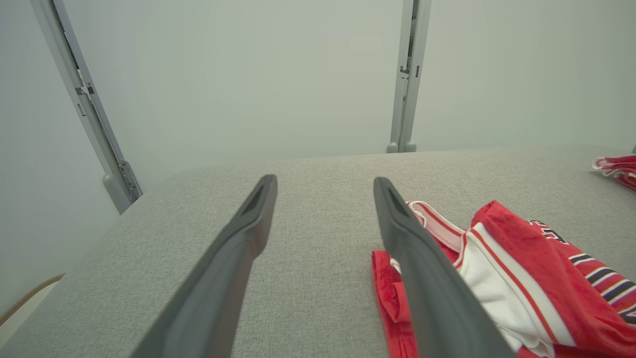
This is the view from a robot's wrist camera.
What's the camera's distance to point (219, 306) (centimeters)? Round it. Answer in a sentence.
The depth is 6 cm.
Please compare point (539, 172) and point (525, 125) and say which is nearer to the camera. Answer in a sentence.
That would be point (539, 172).
How far does point (389, 42) lie from the point of view of this shot (centimeters)? Round it. Answer in a sentence.
It's 74 cm away.
